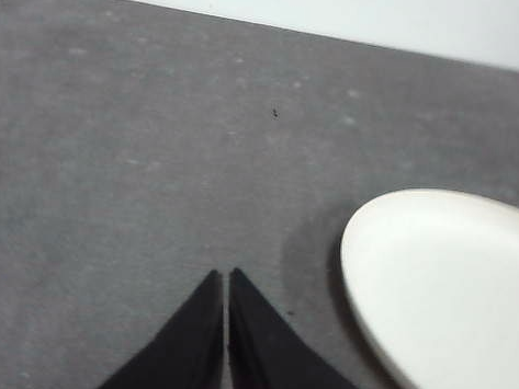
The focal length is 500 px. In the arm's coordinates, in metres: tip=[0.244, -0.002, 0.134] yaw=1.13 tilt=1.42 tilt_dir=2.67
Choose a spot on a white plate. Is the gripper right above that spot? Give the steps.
White plate: pixel (458, 276)
Where the gripper would land: below the picture
Offset right in the picture ≈ 0.170 m
Offset up in the picture ≈ 0.152 m
Picture right, in the arm's axes = (cos(yaw), sin(yaw)) = (cos(1.13), sin(1.13)) = (0.427, 0.904)
Picture up, in the arm's axes = (-sin(yaw), cos(yaw)) = (-0.904, 0.427)
Move = offset right * picture right + offset up * picture up = 0.170 * (0.427, 0.904) + 0.152 * (-0.904, 0.427) = (-0.065, 0.219) m
New position = tip + move = (0.244, -0.002) + (-0.065, 0.219) = (0.179, 0.217) m
Length of the move = sqrt((-0.065)^2 + 0.219^2) = 0.228 m
Lined up (within 0.02 m)? 0.228 >= 0.02, so no
